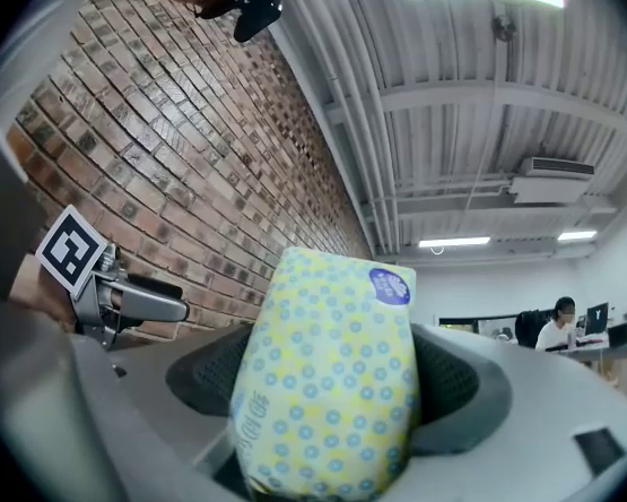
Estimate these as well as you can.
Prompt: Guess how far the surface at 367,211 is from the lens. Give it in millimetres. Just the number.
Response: 2643

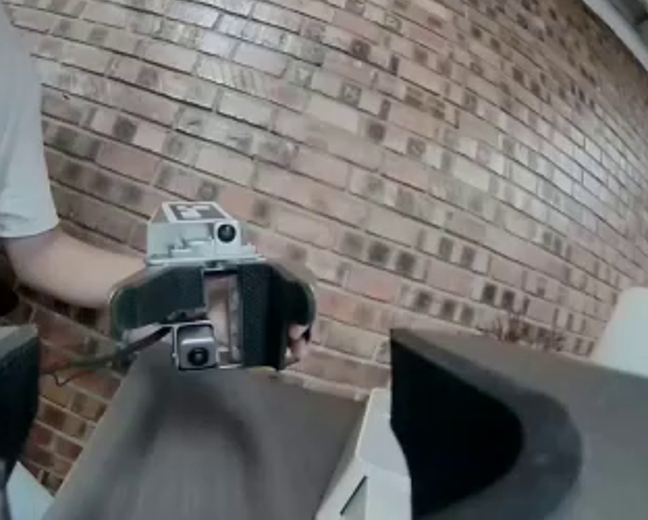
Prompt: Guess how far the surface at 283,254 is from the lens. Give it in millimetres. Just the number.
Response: 613

